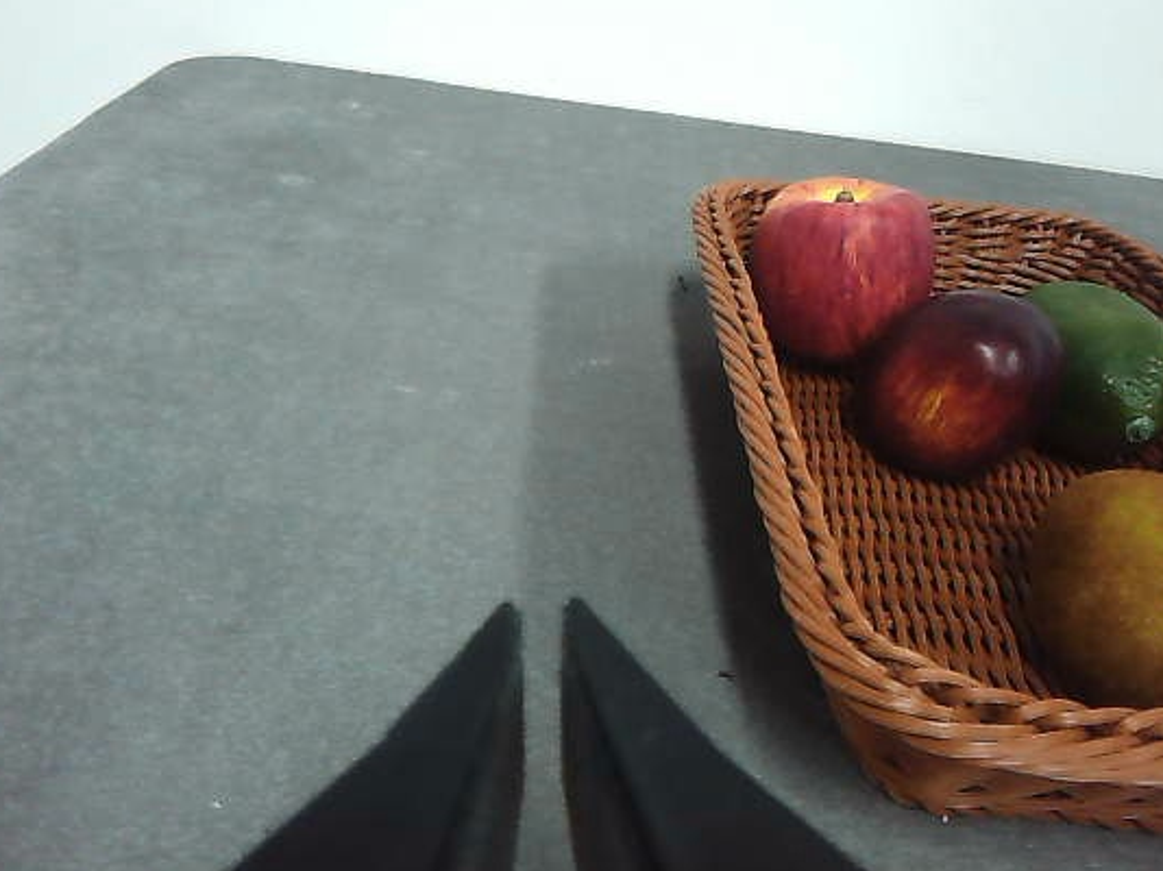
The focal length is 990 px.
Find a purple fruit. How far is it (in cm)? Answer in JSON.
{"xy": [961, 382], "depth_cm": 31.7}
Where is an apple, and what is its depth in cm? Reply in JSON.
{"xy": [841, 266], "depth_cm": 36.1}
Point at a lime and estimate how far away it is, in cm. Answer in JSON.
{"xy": [1113, 369], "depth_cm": 33.6}
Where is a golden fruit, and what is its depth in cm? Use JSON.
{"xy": [1133, 586], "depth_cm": 24.7}
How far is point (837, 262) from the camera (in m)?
0.361
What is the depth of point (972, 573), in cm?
30.5
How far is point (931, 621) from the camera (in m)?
0.285
